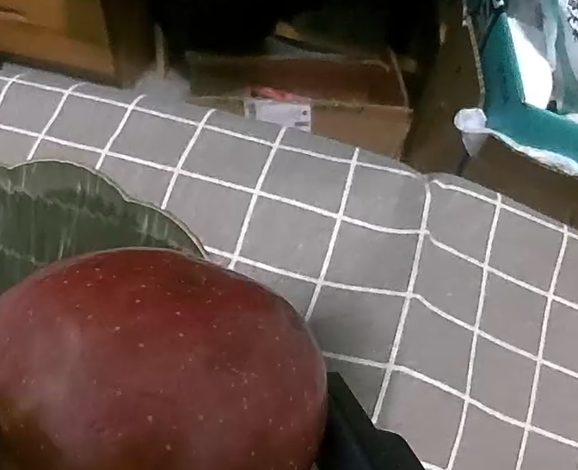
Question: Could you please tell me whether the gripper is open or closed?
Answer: Can't tell from this view

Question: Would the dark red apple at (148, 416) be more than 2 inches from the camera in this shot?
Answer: Yes.

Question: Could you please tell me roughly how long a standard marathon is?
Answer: About 42.2 kilometres

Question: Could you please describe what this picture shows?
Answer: A large dark red, speckled fruit is in the foreground beside a green scalloped dish on a grey cloth with a white grid pattern, with cardboard boxes in the background.

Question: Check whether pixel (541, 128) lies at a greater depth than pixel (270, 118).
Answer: No.

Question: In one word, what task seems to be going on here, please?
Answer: Unclear

